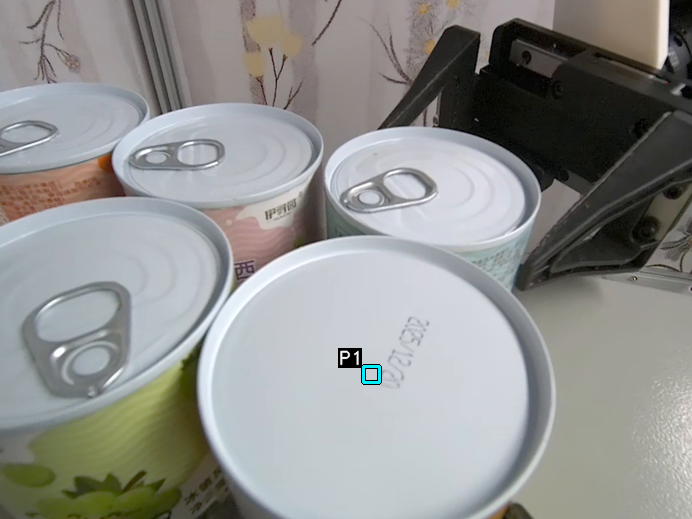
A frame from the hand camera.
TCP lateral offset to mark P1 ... right: 0.2 centimeters
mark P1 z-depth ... 8.5 centimeters
